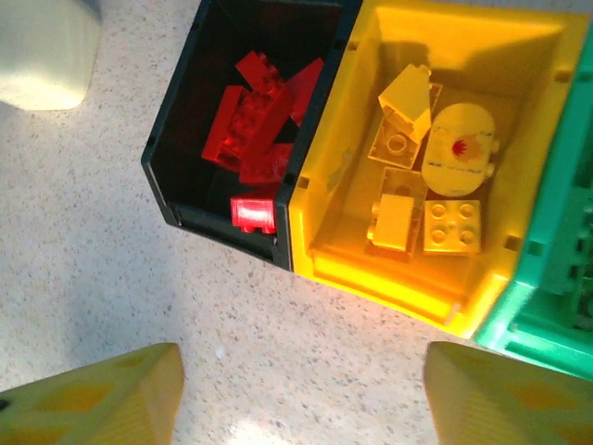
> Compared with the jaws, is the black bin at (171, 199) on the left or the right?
left
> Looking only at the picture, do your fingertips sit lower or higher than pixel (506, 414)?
higher
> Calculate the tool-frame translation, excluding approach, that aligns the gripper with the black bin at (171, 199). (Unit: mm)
left 102 mm, down 36 mm
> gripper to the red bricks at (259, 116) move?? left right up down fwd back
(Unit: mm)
left 31 mm, up 26 mm, forward 210 mm
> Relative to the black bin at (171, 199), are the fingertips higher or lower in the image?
lower
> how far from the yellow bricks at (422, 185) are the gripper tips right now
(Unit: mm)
182 mm
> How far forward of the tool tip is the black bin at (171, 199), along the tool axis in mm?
197 mm
